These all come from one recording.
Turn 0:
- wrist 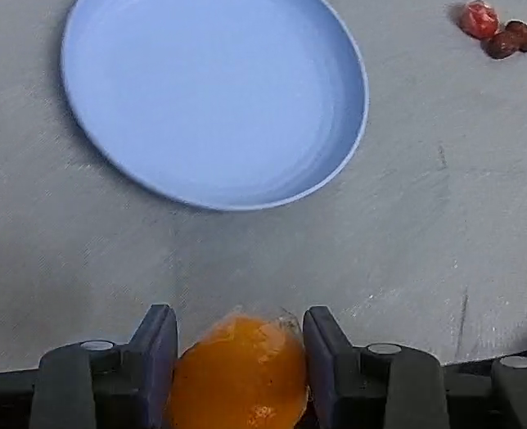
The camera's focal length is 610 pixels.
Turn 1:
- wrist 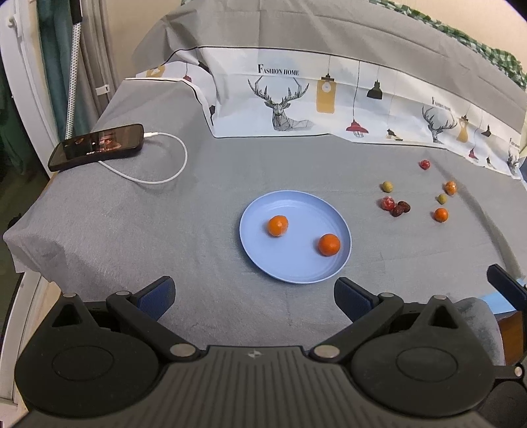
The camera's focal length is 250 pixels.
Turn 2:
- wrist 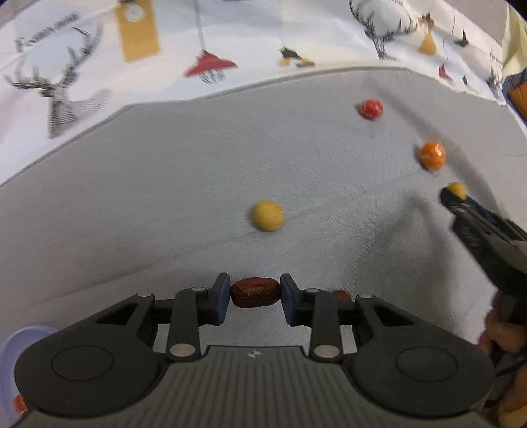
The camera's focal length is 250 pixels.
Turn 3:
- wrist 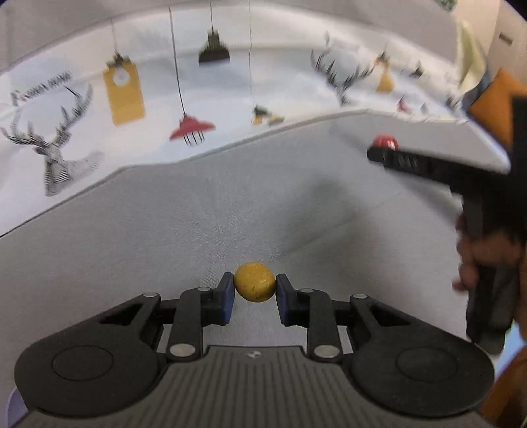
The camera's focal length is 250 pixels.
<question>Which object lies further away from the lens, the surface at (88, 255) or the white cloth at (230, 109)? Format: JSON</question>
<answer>{"result": "white cloth at (230, 109)"}</answer>
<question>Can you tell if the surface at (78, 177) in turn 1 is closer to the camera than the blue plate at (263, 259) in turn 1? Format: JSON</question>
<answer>{"result": true}</answer>
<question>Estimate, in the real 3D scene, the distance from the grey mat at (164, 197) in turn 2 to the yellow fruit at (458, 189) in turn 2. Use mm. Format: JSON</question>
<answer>{"result_mm": 307}</answer>
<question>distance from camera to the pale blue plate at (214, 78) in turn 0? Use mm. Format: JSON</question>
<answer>{"result_mm": 388}</answer>
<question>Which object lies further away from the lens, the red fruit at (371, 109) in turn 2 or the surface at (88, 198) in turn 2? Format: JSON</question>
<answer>{"result": "red fruit at (371, 109) in turn 2"}</answer>
